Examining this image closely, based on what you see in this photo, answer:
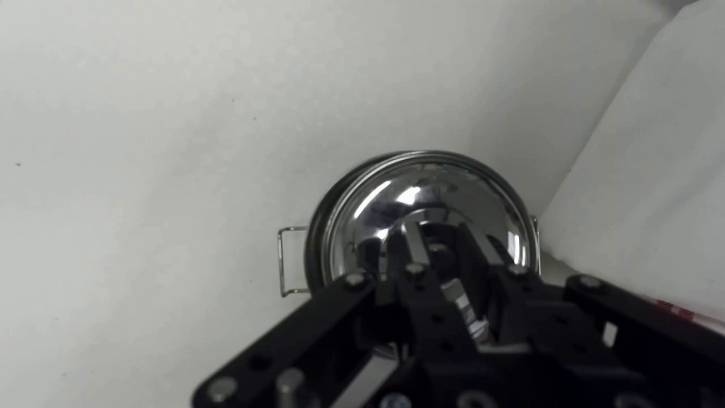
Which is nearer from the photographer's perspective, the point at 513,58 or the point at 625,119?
the point at 625,119

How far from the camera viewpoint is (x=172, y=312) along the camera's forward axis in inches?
9.10

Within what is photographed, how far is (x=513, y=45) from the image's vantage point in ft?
0.772

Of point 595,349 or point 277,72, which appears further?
point 277,72

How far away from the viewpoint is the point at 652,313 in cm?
10.8

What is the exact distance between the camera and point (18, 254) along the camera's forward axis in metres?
0.227

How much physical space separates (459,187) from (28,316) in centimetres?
24.2

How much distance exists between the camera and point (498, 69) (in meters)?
0.235

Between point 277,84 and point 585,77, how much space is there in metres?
0.175

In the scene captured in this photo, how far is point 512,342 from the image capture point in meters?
0.113

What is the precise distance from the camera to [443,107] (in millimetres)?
234

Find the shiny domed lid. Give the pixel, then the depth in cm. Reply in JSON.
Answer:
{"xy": [379, 199], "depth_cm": 20.0}

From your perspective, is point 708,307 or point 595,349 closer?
point 595,349

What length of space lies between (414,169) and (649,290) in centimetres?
14.1

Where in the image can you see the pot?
(315,241)

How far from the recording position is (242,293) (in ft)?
0.761

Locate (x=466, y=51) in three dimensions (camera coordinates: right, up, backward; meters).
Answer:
(0.058, 0.087, -0.234)

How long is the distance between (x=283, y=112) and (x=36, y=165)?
0.136 meters

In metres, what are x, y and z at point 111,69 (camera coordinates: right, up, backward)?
(-0.136, 0.073, -0.225)
